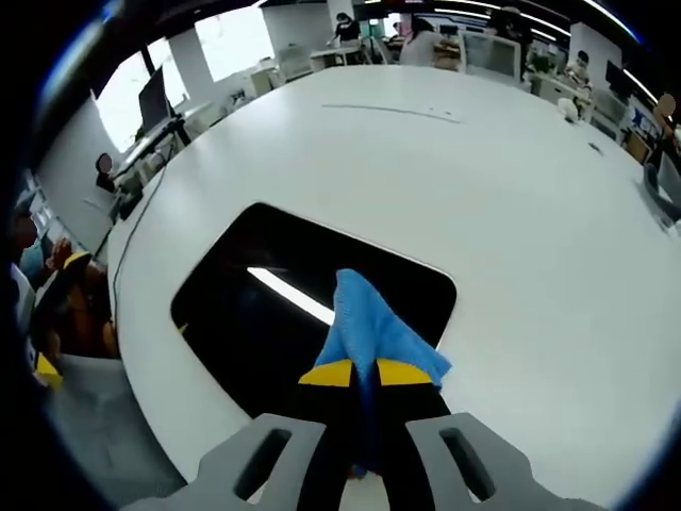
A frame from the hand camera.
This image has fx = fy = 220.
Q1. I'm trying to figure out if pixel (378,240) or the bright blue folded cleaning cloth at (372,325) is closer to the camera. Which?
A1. The bright blue folded cleaning cloth at (372,325).

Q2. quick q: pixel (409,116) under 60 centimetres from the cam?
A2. Yep.

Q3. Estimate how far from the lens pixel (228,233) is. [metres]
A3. ~0.21 metres.

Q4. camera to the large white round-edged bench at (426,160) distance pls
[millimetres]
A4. ~234 millimetres.

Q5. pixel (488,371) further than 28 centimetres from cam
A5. Nope.

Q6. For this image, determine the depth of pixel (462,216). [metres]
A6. ~0.18 metres.

